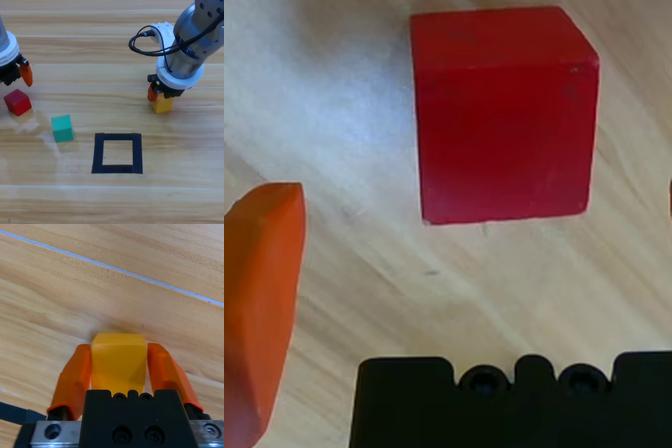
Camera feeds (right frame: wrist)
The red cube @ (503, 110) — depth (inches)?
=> 5.7in
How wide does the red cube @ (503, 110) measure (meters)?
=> 0.039m
